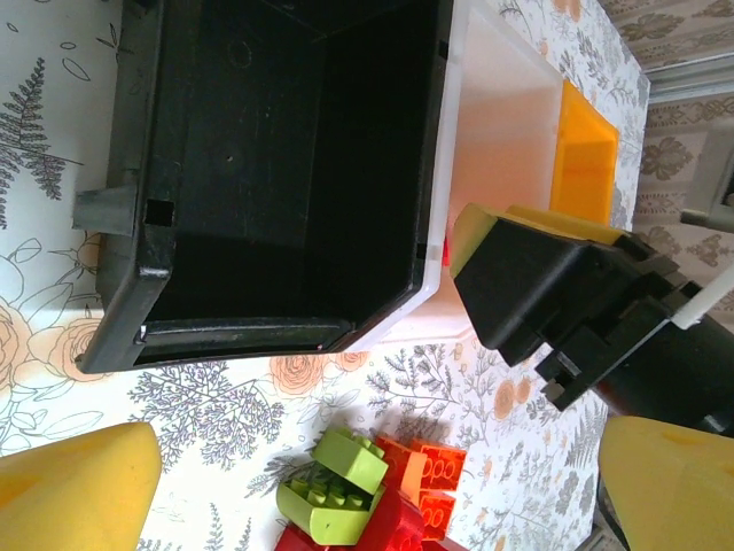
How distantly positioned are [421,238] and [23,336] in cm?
15.9

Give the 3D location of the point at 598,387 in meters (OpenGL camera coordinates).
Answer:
(0.097, -0.047, -0.189)

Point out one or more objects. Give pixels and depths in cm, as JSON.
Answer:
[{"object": "yellow-green block", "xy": [338, 488], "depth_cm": 26.7}]

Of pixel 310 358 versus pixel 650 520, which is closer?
pixel 650 520

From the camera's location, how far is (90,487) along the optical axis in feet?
0.239

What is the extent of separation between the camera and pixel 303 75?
0.765 feet

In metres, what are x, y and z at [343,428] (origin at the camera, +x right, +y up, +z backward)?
(-0.017, -0.093, -0.274)

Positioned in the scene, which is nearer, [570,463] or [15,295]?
[15,295]

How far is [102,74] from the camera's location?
0.172m

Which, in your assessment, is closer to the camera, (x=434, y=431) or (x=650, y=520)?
(x=650, y=520)

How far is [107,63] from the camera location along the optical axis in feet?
0.567

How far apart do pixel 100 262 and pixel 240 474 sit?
0.433ft

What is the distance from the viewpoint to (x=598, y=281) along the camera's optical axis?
167 millimetres

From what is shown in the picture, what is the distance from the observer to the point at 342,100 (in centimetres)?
22.8

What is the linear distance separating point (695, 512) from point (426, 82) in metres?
0.175

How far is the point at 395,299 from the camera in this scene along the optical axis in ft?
0.654

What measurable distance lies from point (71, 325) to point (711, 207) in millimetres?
244

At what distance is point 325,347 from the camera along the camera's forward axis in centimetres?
22.0
